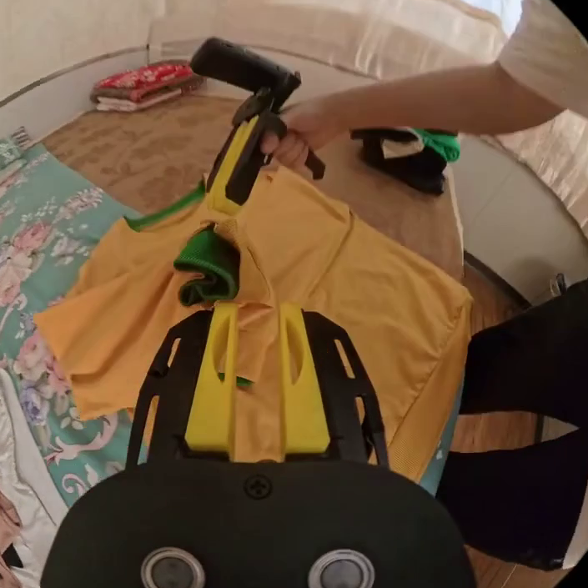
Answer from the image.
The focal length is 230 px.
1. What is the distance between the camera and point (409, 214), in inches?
19.7 in
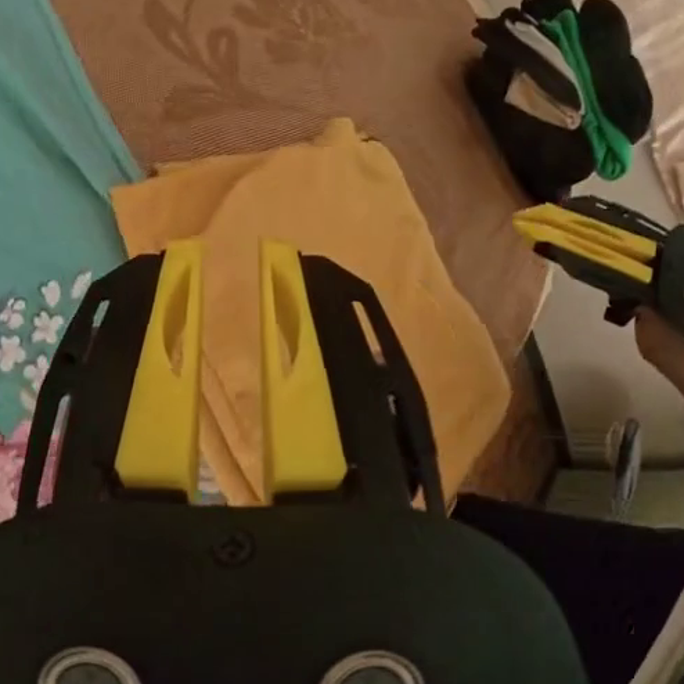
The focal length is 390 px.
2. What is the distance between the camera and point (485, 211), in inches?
18.3 in
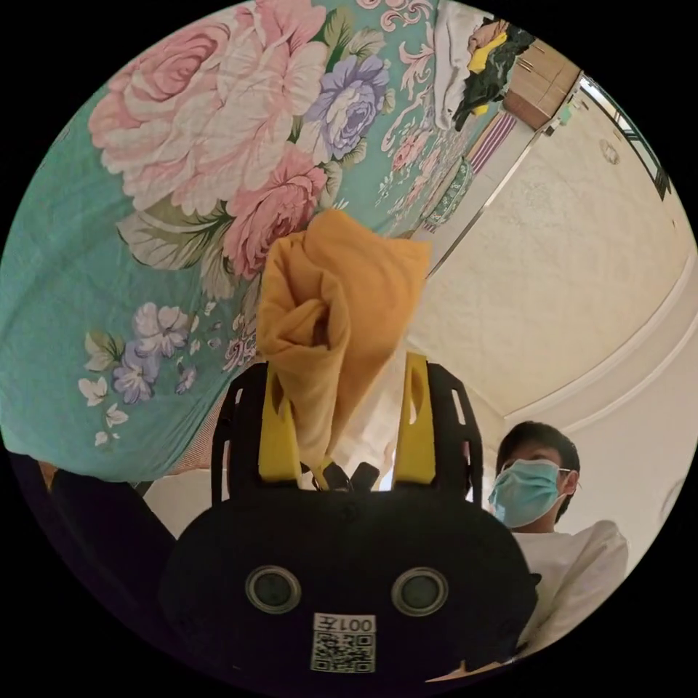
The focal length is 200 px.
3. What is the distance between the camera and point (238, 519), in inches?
1.6 in
